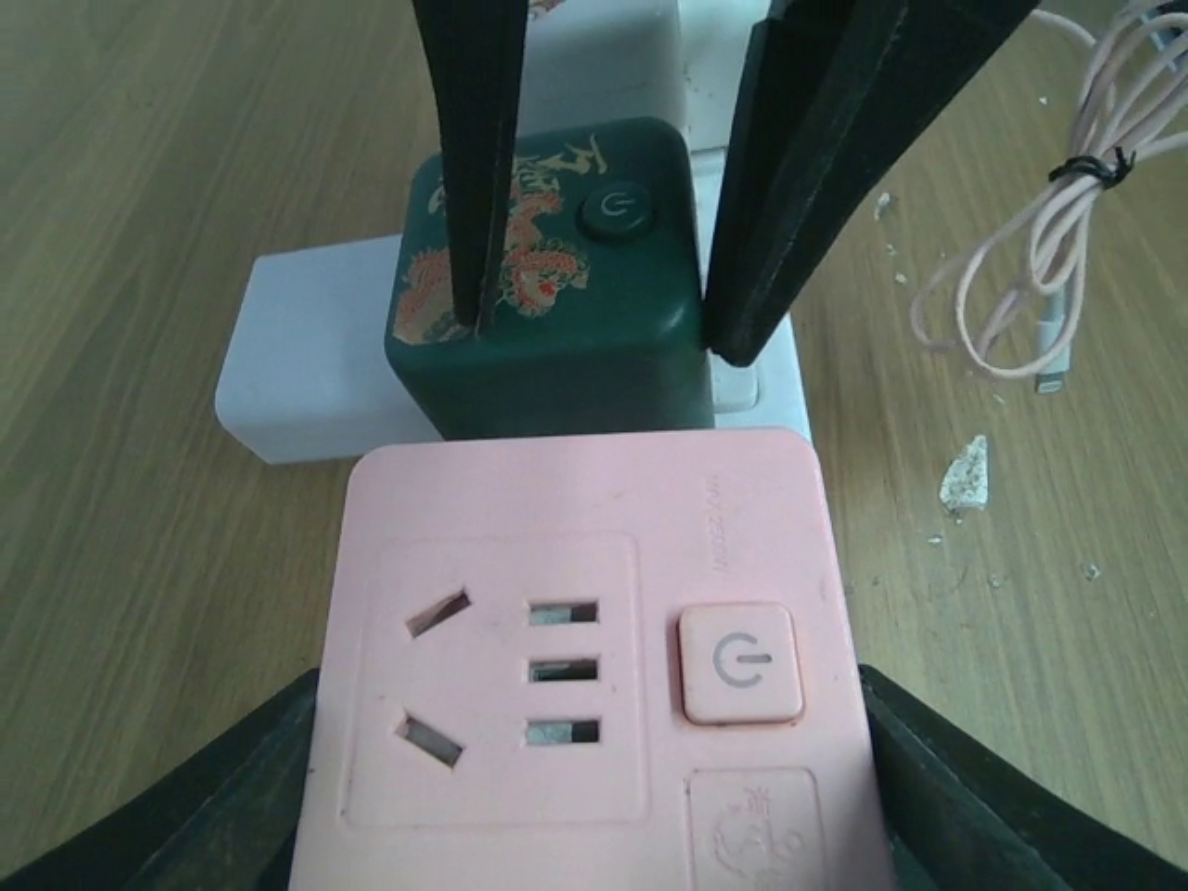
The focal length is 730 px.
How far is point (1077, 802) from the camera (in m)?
0.170
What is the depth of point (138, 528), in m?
0.199
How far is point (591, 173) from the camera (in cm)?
13.6
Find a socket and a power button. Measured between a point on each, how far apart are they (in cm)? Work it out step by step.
Socket: at (587, 685), depth: about 7.7 cm
Power button: at (739, 678), depth: about 7.6 cm
Difference across the image: about 1.6 cm
Depth difference = 7.7 - 7.6 = 0.1 cm
Distance = sqrt(difference across the image^2 + depth difference^2) = sqrt(1.6^2 + 0.1^2) = 1.6 cm
